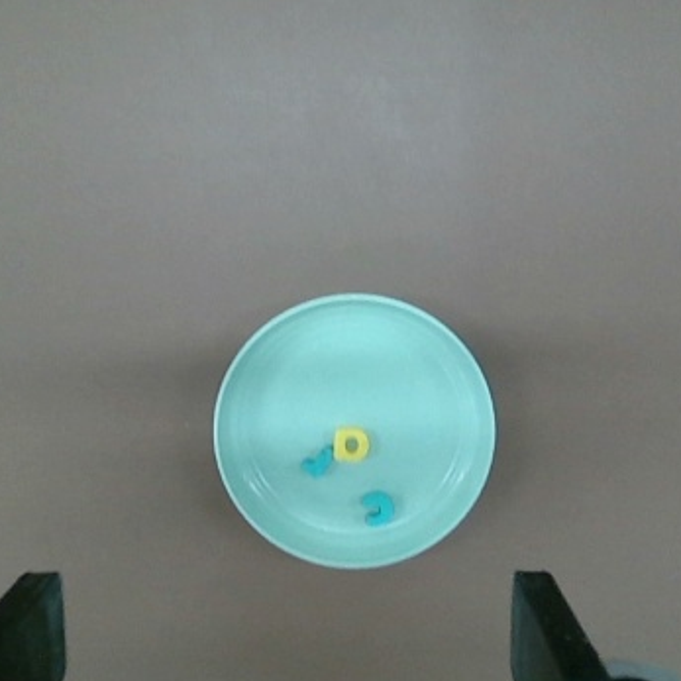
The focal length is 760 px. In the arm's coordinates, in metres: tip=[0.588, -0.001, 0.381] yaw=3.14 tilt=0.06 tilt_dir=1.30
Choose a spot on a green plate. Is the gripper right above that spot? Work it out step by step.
Green plate: at (293, 391)
Where the gripper would land: (332, 309)
Offset right in the image ≈ -0.029 m
Offset up in the image ≈ -0.060 m
Image right, in the arm's axes = (cos(yaw), sin(yaw)) = (cos(3.14), sin(3.14)) = (-1.000, 0.002)
Image up, in the arm's axes = (-sin(yaw), cos(yaw)) = (-0.002, -1.000)
Move = offset right · image right + offset up · image up = -0.029 · (-1.000, 0.002) + (-0.060) · (-0.002, -1.000) = (0.029, 0.060) m
Target = tip + move = (0.588, -0.001) + (0.029, 0.060) = (0.617, 0.059) m
Distance to move = √(0.029² + 0.060²) = 0.067 m
Lined up (within 0.02 m)? 0.067 ≥ 0.02, so no
